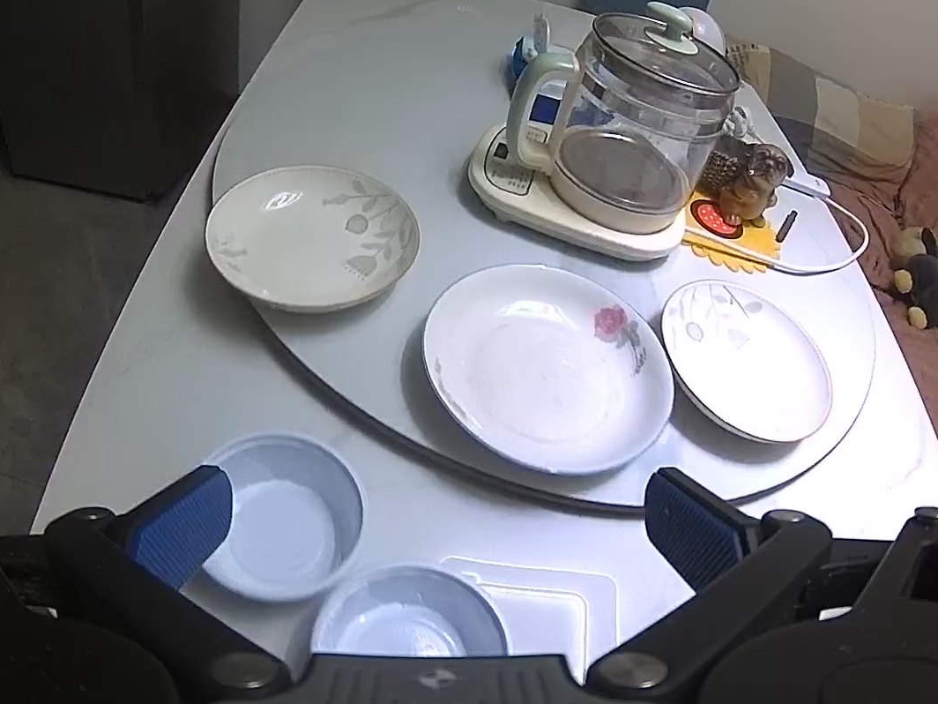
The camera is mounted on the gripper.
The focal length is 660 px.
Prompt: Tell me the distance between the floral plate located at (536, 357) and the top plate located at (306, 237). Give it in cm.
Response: around 23.6 cm

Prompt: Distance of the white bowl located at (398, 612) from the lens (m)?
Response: around 0.400 m

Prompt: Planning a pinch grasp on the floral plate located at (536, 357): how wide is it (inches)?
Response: around 7.7 in

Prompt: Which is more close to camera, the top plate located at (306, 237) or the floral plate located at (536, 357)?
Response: the floral plate

